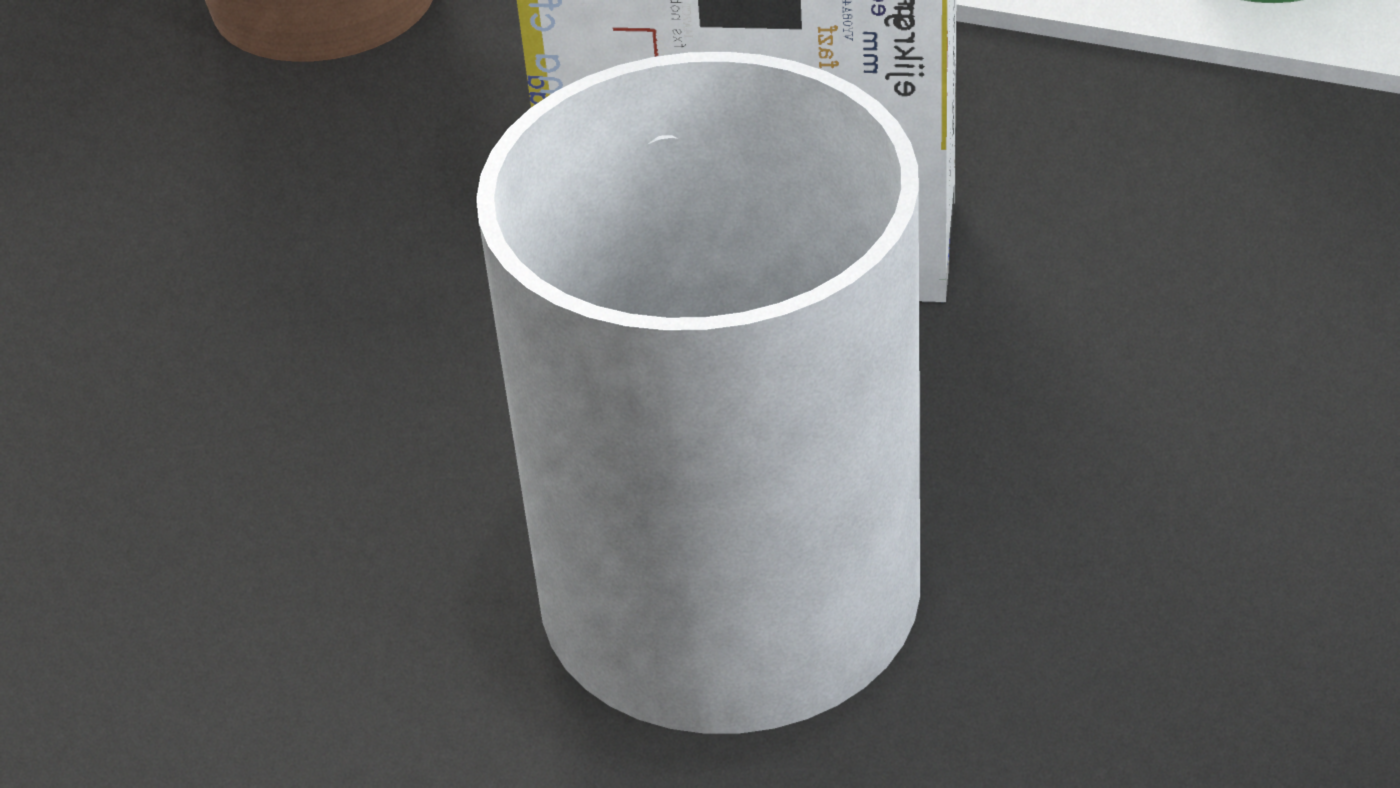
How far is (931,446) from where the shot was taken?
0.54 metres

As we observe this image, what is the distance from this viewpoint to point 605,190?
19.11 inches

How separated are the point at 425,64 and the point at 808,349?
0.26 metres

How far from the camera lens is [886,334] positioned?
44.0 centimetres

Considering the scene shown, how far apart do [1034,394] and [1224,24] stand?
141mm

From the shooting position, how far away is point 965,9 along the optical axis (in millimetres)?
653

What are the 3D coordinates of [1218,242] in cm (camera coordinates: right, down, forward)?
(12.0, -3.5, 58.6)

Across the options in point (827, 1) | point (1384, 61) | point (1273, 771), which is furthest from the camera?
point (1384, 61)

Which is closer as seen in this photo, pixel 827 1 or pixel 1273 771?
pixel 1273 771

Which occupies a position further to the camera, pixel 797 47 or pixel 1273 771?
pixel 797 47

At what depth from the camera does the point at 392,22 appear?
26.07 inches

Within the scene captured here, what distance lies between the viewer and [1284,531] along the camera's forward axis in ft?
1.70

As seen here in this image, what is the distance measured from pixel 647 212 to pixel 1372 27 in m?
0.23

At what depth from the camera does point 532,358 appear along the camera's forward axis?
44.0 centimetres

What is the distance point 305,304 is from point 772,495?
182 mm

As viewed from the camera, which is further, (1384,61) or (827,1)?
(1384,61)

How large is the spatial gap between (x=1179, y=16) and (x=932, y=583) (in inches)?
7.90

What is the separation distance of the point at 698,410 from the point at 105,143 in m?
0.27

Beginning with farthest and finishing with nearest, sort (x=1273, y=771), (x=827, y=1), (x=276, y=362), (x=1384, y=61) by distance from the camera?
1. (x=1384, y=61)
2. (x=276, y=362)
3. (x=827, y=1)
4. (x=1273, y=771)

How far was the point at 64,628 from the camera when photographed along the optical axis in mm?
520

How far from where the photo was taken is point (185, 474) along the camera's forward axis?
55.1 cm

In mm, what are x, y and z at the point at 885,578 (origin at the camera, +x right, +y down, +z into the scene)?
(35, 35, 481)

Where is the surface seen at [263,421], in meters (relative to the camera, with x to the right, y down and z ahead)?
(-0.097, 0.006, 0.562)
